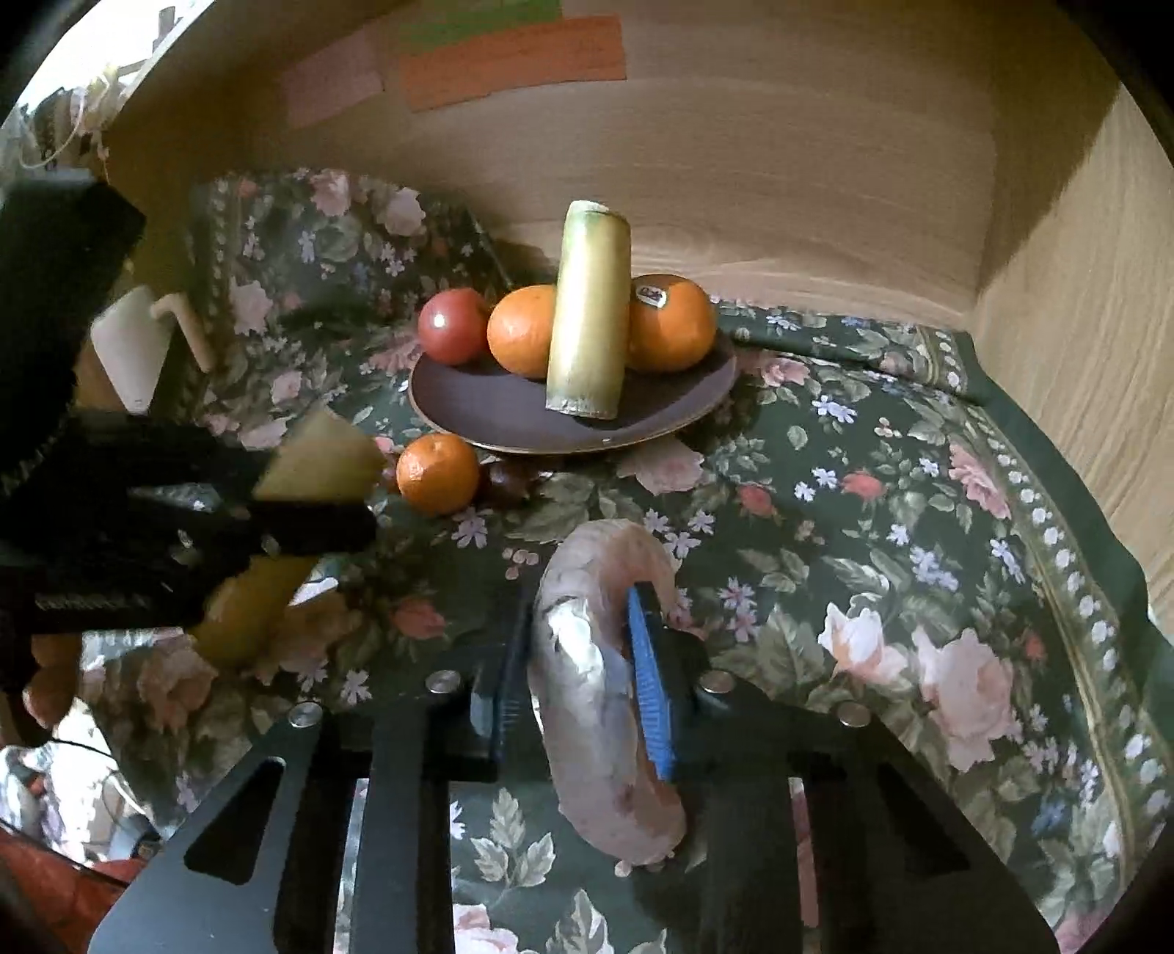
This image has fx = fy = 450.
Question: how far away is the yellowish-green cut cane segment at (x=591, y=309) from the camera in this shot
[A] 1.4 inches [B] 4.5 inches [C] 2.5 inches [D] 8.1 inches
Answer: [D] 8.1 inches

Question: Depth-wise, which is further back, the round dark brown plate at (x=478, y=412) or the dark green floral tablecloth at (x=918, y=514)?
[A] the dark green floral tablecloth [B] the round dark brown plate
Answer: [B] the round dark brown plate

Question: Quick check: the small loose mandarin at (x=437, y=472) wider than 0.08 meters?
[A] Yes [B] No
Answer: [B] No

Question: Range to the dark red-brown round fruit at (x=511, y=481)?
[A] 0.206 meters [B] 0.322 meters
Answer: [A] 0.206 meters

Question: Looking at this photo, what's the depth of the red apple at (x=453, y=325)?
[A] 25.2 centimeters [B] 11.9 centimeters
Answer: [A] 25.2 centimeters

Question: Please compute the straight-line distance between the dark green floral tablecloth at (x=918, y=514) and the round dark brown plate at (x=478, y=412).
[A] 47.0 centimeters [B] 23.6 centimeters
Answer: [B] 23.6 centimeters

